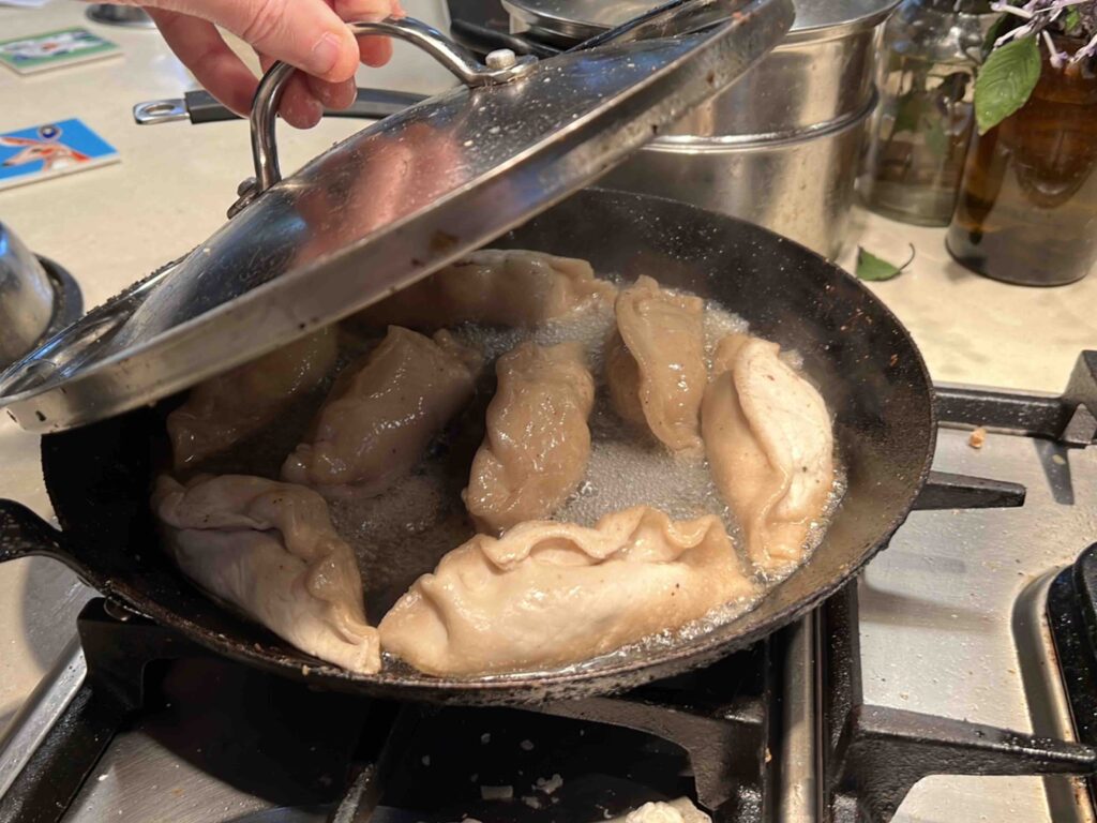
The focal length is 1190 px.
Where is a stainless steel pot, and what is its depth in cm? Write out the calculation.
Location: (761, 178)
Edges: (611, 171), (853, 182)
Span in pixels = sqrt((853 - 611)**2 + (182 - 171)**2) = 242 px
Actual span ~ 10.4 cm
Distance from the camera = focal length * actual span / span in pixels = 1190 * 10.4 / 242 = 51.1 cm
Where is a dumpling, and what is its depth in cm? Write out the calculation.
Location: (564, 592)
Edges: (382, 631), (735, 555)
Span in pixels = sqrt((735 - 382)**2 + (631 - 555)**2) = 361 px
Actual span ~ 10.5 cm
Distance from the camera = focal length * actual span / span in pixels = 1190 * 10.5 / 361 = 34.6 cm
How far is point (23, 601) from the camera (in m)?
0.411
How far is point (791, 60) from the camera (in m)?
0.478
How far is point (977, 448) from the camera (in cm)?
45.8
